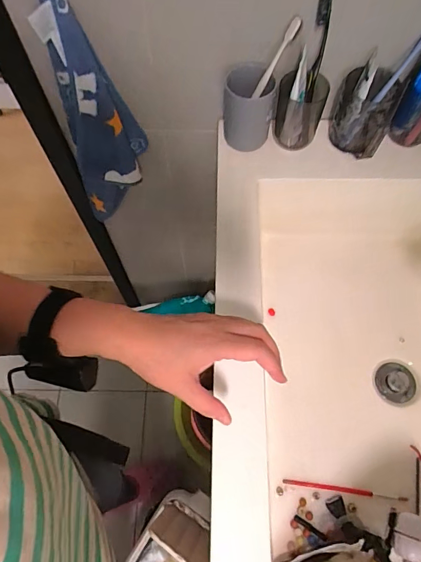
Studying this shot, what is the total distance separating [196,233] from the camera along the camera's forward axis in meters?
1.017

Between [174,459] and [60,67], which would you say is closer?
[60,67]

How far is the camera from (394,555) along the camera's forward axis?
506 mm

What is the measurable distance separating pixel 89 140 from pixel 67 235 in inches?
44.16

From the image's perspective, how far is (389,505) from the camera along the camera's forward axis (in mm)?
528

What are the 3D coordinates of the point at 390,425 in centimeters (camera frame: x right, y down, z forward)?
(27.1, 21.8, 58.5)

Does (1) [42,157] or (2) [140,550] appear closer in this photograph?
(2) [140,550]

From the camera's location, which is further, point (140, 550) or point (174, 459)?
point (174, 459)

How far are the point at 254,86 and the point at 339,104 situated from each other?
137mm

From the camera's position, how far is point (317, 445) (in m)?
0.573

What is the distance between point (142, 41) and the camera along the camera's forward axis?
76.7cm

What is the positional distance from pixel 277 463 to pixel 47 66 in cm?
65.9

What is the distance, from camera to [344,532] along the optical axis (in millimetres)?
508

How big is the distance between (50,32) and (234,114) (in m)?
0.266

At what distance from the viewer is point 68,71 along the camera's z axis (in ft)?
1.847

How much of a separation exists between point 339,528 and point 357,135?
56.9 centimetres

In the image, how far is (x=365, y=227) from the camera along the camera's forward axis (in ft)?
2.341

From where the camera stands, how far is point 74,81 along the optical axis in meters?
0.561

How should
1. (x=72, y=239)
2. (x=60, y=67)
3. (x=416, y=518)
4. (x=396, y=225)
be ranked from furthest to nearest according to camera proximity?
(x=72, y=239), (x=396, y=225), (x=60, y=67), (x=416, y=518)

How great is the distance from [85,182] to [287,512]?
673 millimetres

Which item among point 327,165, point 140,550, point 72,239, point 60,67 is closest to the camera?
point 60,67

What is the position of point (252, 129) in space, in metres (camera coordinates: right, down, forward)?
(0.065, -0.235, 0.605)

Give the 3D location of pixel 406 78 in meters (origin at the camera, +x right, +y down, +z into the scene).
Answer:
(0.287, -0.297, 0.570)
